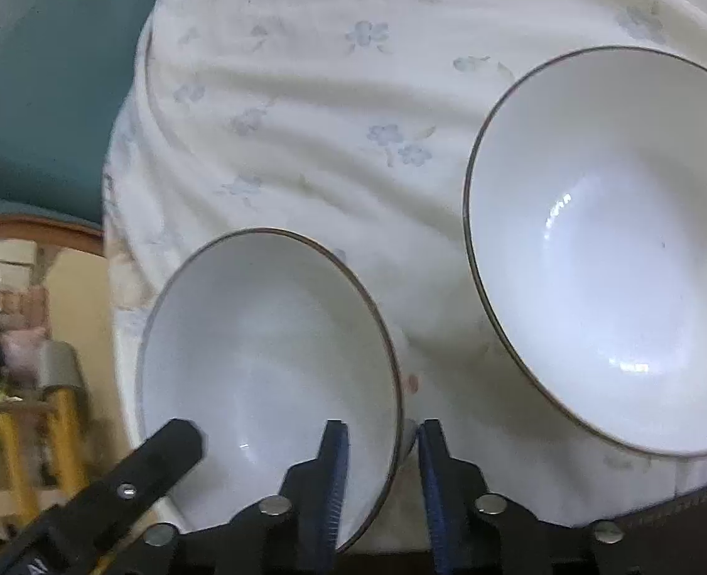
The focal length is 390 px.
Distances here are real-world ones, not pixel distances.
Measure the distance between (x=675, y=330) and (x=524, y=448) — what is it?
0.229 feet

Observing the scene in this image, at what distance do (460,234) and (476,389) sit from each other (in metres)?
0.057

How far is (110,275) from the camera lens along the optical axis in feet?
0.740

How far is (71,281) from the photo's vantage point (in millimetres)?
1366

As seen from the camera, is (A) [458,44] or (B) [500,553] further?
(A) [458,44]

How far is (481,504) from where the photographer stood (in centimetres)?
7.0

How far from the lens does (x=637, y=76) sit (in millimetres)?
78

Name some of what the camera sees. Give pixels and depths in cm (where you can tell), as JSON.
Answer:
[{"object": "teal headboard", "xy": [22, 105]}, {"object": "smaller-looking bowl", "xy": [267, 356], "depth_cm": 15.3}]

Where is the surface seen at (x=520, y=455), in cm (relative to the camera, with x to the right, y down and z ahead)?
(5.8, 5.8, 11.7)

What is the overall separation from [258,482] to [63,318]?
5.784 feet

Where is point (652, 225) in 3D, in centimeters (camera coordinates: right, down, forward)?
(10.7, -2.6, 10.8)

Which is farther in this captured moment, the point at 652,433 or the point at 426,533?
the point at 426,533

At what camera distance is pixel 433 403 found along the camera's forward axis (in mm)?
134

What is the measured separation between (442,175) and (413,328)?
6.2 centimetres

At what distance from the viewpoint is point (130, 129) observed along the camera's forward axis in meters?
0.245

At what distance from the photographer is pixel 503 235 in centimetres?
8.9

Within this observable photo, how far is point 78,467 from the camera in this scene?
914 millimetres

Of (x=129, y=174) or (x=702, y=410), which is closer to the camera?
(x=702, y=410)
